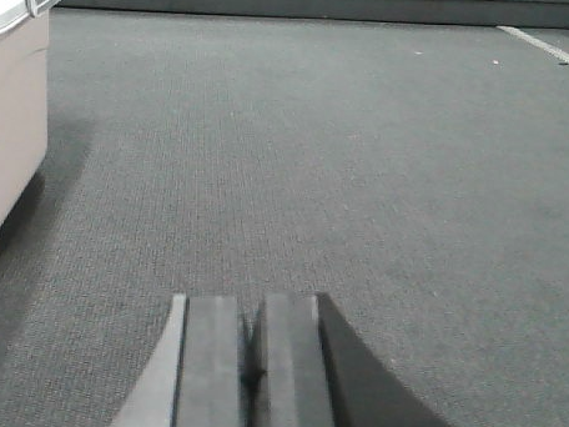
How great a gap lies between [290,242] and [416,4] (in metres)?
0.77

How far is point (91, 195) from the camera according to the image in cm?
42.8

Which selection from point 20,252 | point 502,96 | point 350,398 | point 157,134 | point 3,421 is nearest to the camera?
point 350,398

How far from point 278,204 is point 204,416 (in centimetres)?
35.4

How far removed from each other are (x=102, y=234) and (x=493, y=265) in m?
0.24

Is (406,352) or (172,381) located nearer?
(172,381)

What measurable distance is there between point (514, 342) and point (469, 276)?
0.06m

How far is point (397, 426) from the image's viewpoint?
0.258 feet

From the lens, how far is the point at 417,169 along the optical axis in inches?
19.87

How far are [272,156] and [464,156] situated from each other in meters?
0.16

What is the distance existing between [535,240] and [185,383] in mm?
374

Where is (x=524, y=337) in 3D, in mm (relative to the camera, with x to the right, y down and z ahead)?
(121, 62, 332)

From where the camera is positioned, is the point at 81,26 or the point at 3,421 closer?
the point at 3,421

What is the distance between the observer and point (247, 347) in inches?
3.90

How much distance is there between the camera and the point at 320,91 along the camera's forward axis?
26.51 inches

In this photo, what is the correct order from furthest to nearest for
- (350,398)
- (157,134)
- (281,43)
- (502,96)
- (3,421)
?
(281,43), (502,96), (157,134), (3,421), (350,398)

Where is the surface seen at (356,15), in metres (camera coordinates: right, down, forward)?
(0.120, -0.331, 1.033)

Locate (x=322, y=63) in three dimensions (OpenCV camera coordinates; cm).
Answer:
(4.8, -19.0, 78.1)

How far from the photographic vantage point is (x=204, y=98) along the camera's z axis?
63.0 centimetres

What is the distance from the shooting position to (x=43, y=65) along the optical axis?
398 mm

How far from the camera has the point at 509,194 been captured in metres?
0.48

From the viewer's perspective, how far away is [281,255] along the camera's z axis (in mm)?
379
